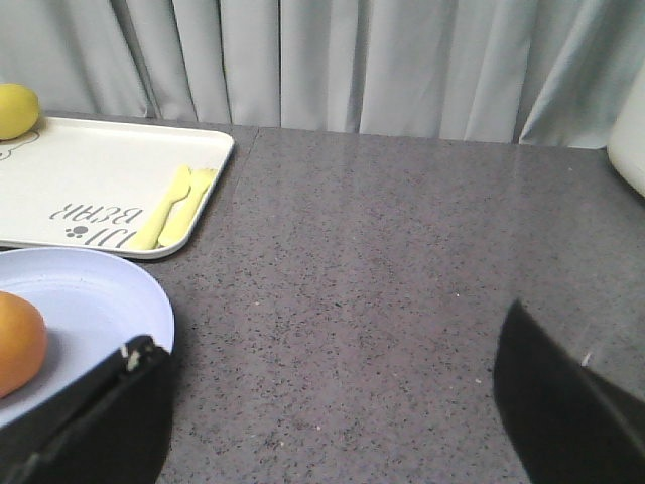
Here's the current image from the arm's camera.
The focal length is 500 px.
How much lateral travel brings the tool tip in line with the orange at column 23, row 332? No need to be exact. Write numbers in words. Eight inches left.
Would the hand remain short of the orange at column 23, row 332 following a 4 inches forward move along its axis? Yes.
